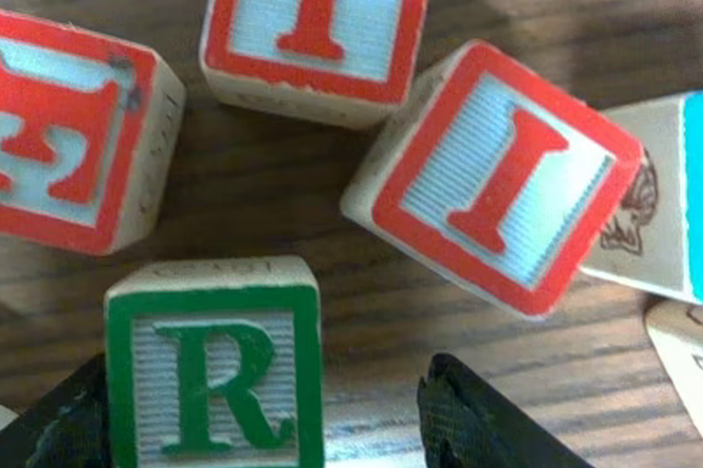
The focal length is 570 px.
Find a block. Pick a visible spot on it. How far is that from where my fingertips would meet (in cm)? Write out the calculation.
Where the fingertips would meet: pixel (262, 387), depth ≈ 9.5 cm
Block: pixel (56, 100), depth ≈ 7.8 cm
Ahead = object depth - fingertip depth = 7.8 - 9.5 = -1.7 cm
Right of the fingertips ≈ -2.8 cm
Down from the fingertips ≈ -4.6 cm
Total distance = √(ahead² + right² + down²) = √((-1.7)² + (-2.8)² + (-4.6)²) = 5.6 cm
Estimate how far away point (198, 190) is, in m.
0.11
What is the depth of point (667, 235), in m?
0.08
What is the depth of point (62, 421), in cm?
7.3
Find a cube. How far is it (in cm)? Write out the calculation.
Pixel: (488, 186)
Edge pixels: (435, 271), (551, 85)
Apparent span = √((551 - 435)² + (271 - 85)²) = 219 px
Real span ≈ 3.1 cm
Distance = focal length · real span / apparent span = 570 · 3.1 / 219 = 8.1 cm
